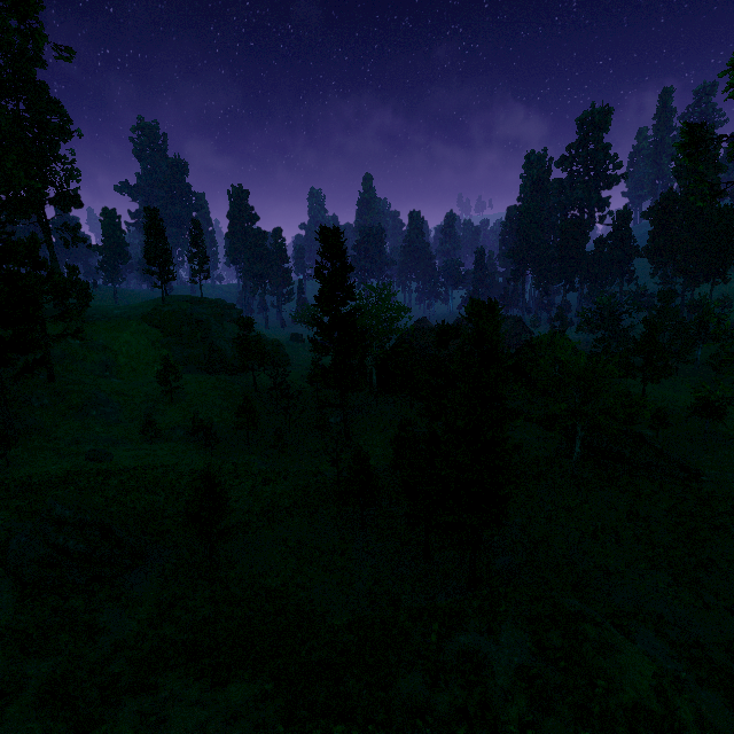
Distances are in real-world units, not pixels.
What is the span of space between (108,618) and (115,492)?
12895mm

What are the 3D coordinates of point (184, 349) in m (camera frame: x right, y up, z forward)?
(-29.39, 2.86, 58.97)

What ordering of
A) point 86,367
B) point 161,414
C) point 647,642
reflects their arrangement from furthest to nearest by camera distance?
1. point 86,367
2. point 161,414
3. point 647,642

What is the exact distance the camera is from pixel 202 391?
51.5 m

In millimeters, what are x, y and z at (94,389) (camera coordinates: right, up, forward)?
(-33051, -2714, 44531)

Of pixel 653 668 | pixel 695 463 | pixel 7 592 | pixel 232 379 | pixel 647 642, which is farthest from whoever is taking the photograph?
pixel 232 379

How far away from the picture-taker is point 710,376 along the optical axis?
61.6 metres

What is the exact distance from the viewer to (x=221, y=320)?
74.7 meters

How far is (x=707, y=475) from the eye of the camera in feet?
101

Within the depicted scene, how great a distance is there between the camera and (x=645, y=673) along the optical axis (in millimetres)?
11328

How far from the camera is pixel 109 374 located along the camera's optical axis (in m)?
51.5

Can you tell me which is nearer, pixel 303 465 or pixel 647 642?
pixel 647 642

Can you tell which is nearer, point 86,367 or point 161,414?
point 161,414

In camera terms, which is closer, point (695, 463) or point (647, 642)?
point (647, 642)

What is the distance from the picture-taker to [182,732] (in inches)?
417

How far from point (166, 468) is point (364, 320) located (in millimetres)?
29321

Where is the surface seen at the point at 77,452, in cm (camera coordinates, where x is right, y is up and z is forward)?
(-2707, -799, 3431)

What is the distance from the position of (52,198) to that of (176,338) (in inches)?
1159

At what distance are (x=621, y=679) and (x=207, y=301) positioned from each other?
7725cm

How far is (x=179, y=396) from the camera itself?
4922 centimetres

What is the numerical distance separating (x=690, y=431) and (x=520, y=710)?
43.5 meters

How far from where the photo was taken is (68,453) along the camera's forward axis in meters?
33.8

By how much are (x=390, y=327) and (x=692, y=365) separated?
5789cm
